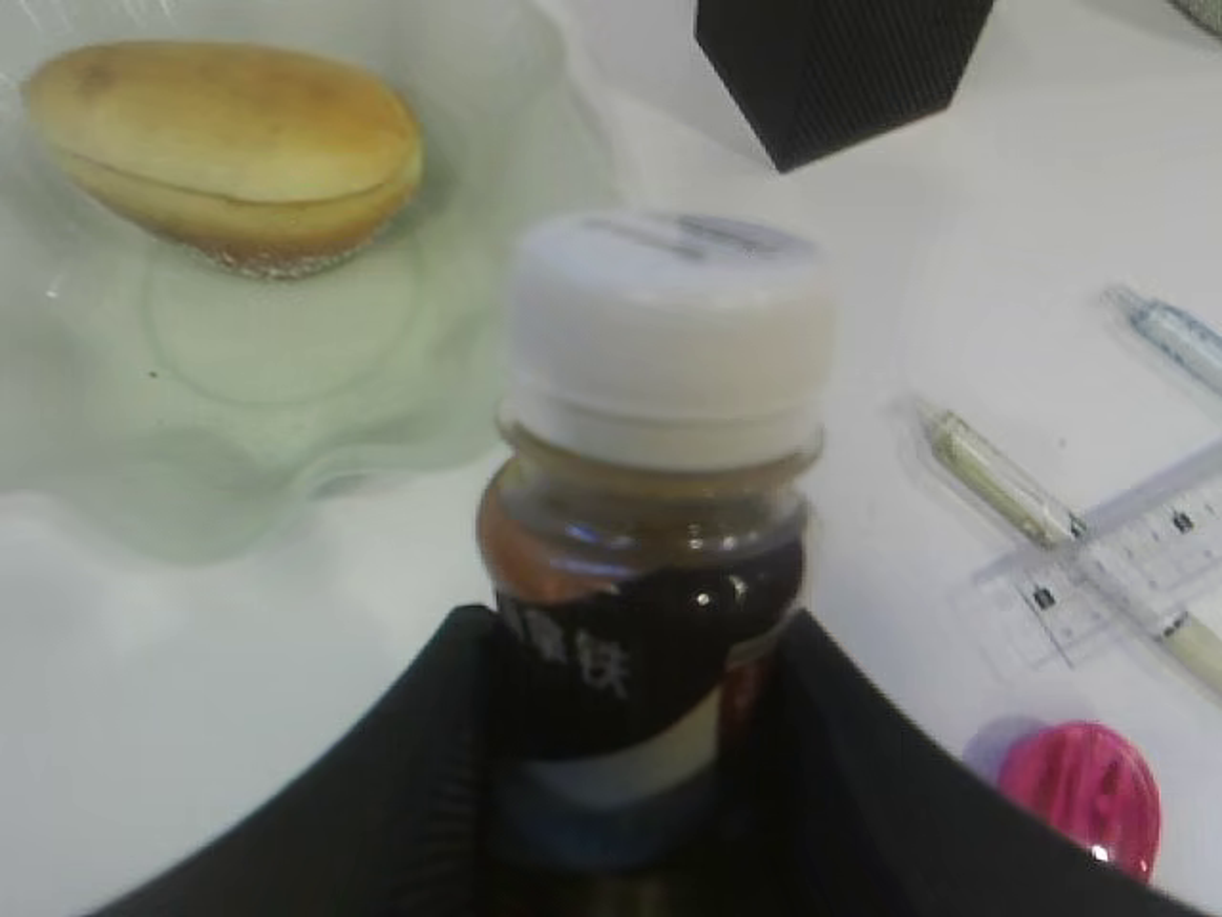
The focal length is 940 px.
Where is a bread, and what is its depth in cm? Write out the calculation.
Pixel: (260, 157)
Endpoints: (32, 123), (415, 187)
Span in the image = sqrt((415 - 32)**2 + (187 - 123)**2) = 388 px
Actual span ~ 10.7 cm
Distance = focal length * actual span / span in the image = 940 * 10.7 / 388 = 25.9 cm
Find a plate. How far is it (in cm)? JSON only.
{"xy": [184, 400], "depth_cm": 29.5}
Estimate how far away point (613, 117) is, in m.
0.343
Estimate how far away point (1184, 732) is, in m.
0.260
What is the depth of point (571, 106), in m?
0.283
